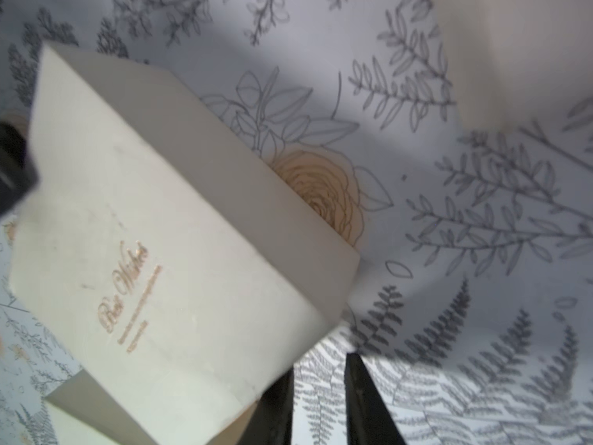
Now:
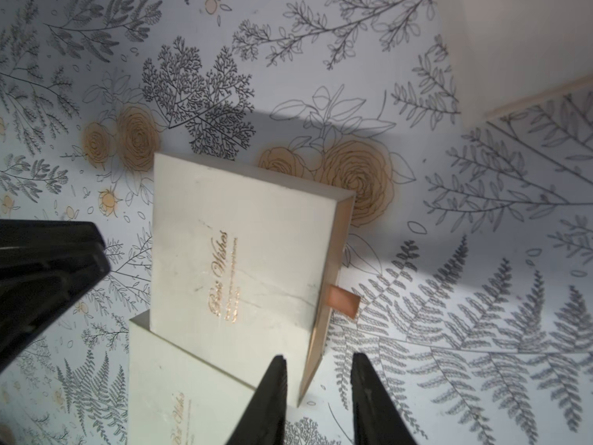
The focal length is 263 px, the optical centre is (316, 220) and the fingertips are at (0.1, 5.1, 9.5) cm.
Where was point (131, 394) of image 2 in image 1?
out of view
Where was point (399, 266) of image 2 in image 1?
[377, 317]
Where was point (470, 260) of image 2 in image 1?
[473, 312]
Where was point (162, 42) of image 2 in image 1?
[22, 19]
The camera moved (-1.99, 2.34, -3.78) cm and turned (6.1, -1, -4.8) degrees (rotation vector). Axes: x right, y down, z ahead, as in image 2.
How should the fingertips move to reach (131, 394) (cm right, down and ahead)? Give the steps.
In image 1: out of view, so can't triangulate
Depth by eye ≈ 16.0 cm
Right of the camera ≈ -11.3 cm
Down from the camera ≈ 9.9 cm
From the fingertips = (right, down, depth) - fingertips = (-11.3, 9.9, 16.0) - (0.1, 5.1, 9.5) = (-11.4, 4.8, 6.5) cm
Between the fingers? no
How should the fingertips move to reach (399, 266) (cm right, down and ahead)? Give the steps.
In image 1: (377, 317)
Lens distortion: small
With the camera's turn undone = (377, 317) rotated by (-6.1, 1, 4.8) degrees = (375, 356)
Disparity in y = 356 - 266 = 90 px
Pixels from centre = 356 - 220 = 136 px
Depth = (focal length * move down - pixels from centre * move ahead) / disparity = (263 * 2.34 - 136 * (-3.78)) / 90 = (615.42 - (-514.08)) / 90 = 1129.5 / 90 = 12.6 cm
Right of the camera = (x - centre x) * depth / focal length = (399 - 316) * 12.6 / 263 = 4.0 cm
Down from the camera = (y - centre y) * depth / focal length = (266 - 220) * 12.6 / 263 = 2.2 cm
From the fingertips = (right, down, depth) - fingertips = (4.0, 2.2, 12.6) - (0.1, 5.1, 9.5) = (3.9, -2.9, 3.1) cm
Between the fingers? no
